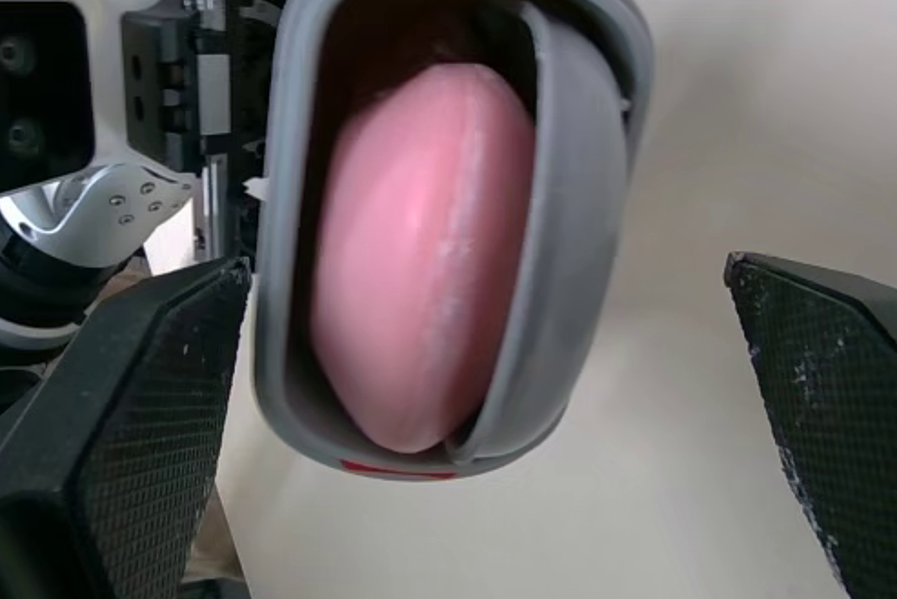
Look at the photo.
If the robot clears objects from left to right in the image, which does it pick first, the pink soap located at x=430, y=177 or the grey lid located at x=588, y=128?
the pink soap
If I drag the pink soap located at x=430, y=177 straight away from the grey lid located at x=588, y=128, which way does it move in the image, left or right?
left
